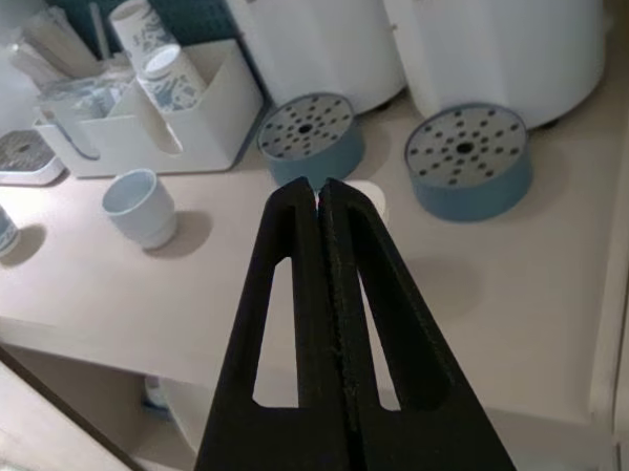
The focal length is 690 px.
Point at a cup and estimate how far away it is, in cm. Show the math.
Location: (134, 202)
Edges: (119, 176), (164, 243)
Size in the image = sqrt((164 - 119)**2 + (243 - 176)**2) = 81 px
True size ~ 9.9 cm
Distance from the camera = focal length * true size / size in the image = 690 * 9.9 / 81 = 84.3 cm
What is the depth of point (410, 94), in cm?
84.3
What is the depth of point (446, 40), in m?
0.674
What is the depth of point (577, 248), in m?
0.607
